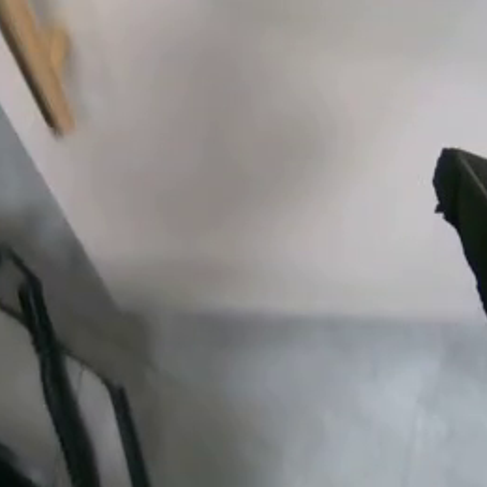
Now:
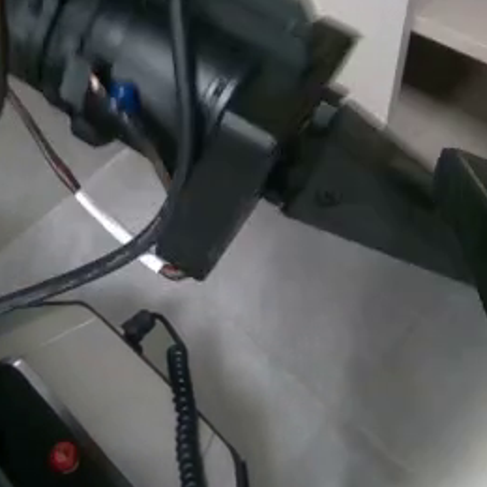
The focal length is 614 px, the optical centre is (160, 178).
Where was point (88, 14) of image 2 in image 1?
out of view
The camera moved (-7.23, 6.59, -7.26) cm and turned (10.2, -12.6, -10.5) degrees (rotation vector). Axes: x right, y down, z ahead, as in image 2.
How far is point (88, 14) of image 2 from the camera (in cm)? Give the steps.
In image 1: out of view, so can't triangulate
Depth by eye ≈ 17.9 cm
